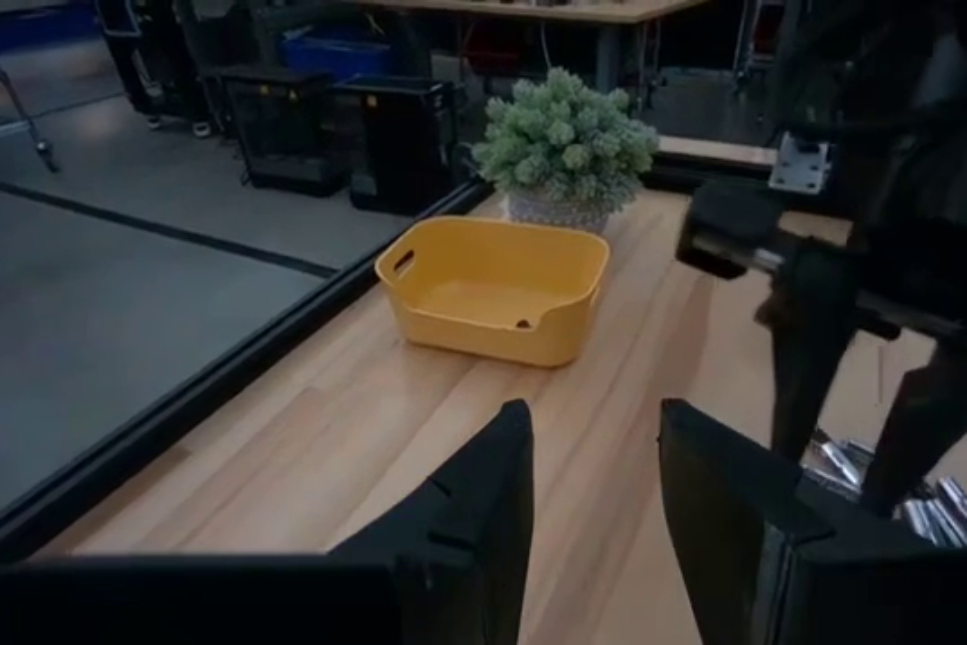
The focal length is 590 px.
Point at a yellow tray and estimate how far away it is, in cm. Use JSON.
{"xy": [490, 281], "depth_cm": 47.8}
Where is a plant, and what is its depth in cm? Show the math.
Location: (568, 150)
Endpoints: (486, 114), (648, 168)
Size in the image = √((648 − 486)² + (168 − 114)²) = 171 px
Real size ≈ 14.4 cm
Depth = focal length × real size / size in the image = 590 × 14.4 / 171 = 49.7 cm
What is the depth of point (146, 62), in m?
3.411
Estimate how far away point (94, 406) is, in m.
1.611
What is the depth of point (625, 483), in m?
0.322
